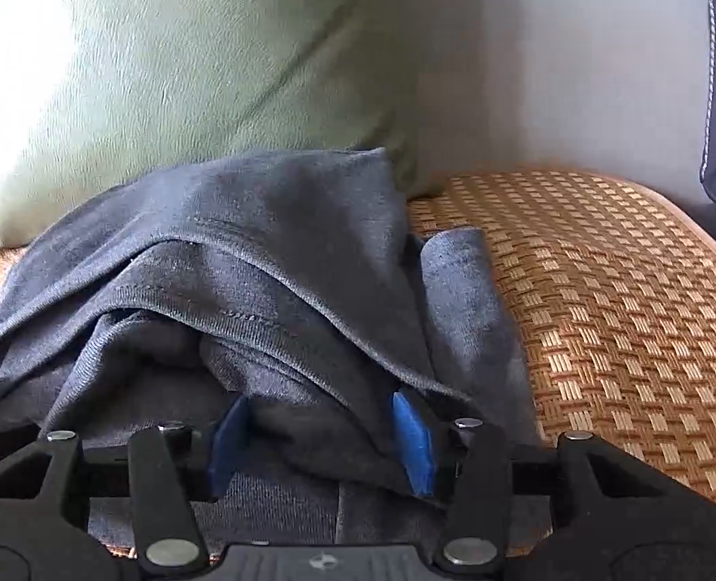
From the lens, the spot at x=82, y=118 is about 29.3 cm away.
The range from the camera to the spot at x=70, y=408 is 13.9 cm.
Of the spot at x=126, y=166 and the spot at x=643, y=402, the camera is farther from the spot at x=126, y=166.
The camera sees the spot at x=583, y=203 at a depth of 33.2 cm.
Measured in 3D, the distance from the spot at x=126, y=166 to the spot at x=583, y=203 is 31.5 cm.
